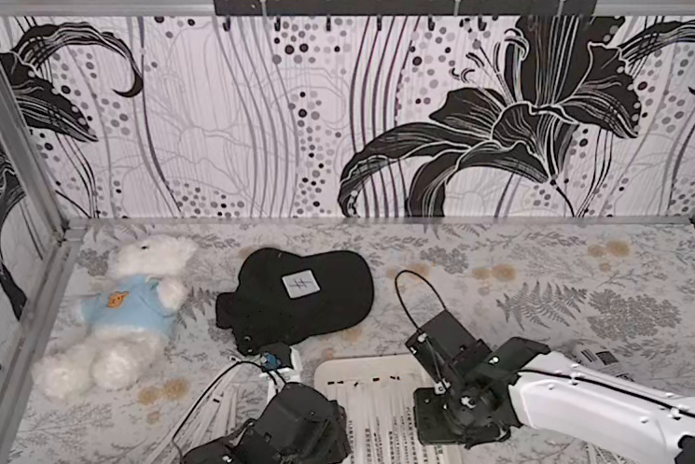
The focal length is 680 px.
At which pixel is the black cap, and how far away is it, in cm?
(279, 297), 108.7 cm
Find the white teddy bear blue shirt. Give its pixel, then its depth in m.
(129, 317), 1.018 m
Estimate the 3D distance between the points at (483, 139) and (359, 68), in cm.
25.0
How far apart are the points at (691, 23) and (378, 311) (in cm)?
62.9
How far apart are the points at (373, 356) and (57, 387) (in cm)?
46.0
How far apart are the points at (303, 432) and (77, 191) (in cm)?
77.4
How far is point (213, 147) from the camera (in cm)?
116.0
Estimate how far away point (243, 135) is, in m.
1.14
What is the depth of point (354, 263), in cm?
114.9
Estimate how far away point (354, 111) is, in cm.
111.6
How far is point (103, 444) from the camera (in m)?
0.97
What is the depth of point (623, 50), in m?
1.03
